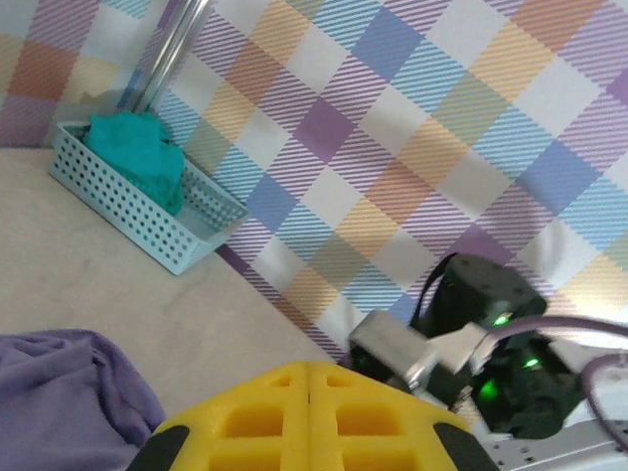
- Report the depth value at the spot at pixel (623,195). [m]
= 0.599
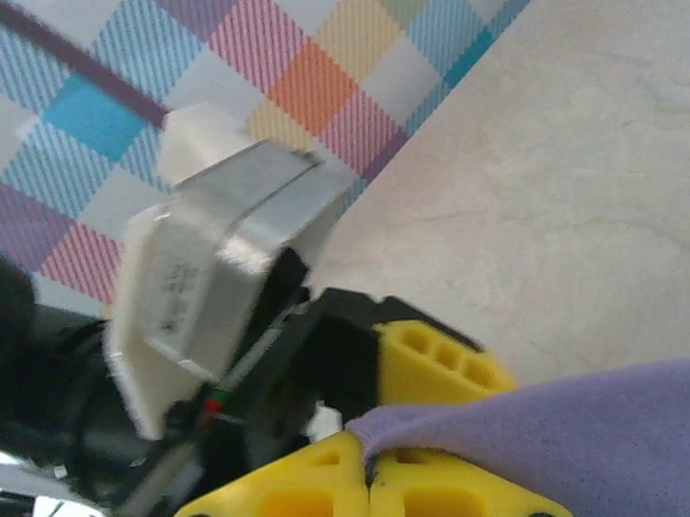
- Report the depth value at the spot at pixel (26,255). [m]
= 0.608
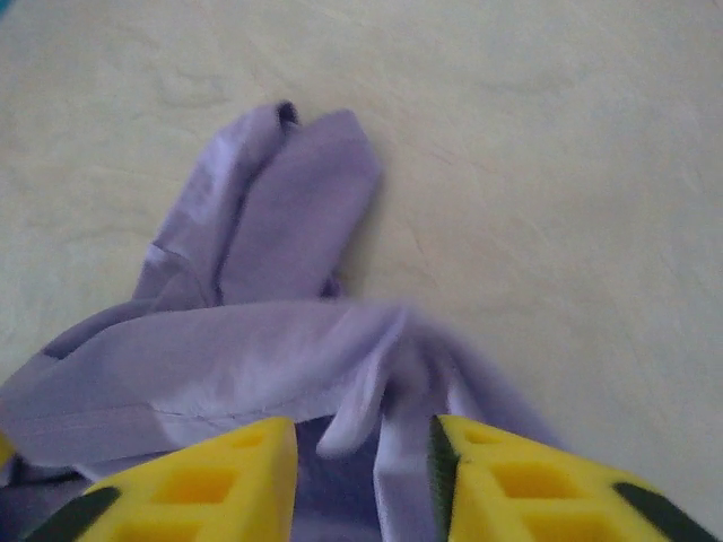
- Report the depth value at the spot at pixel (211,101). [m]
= 0.332
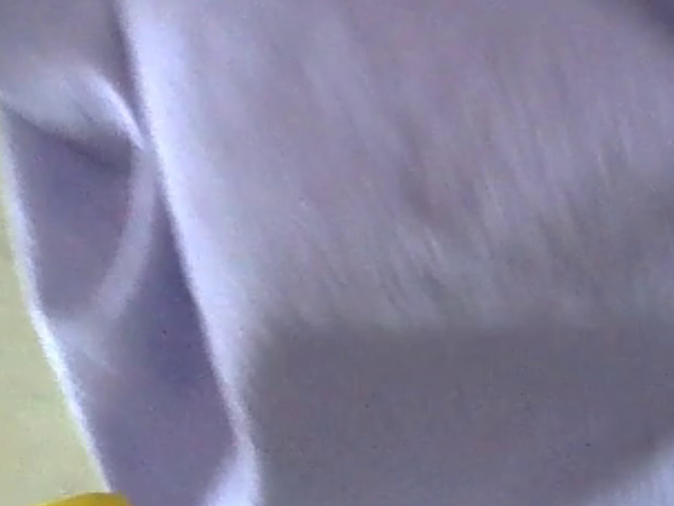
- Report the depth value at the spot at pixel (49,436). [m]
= 0.214
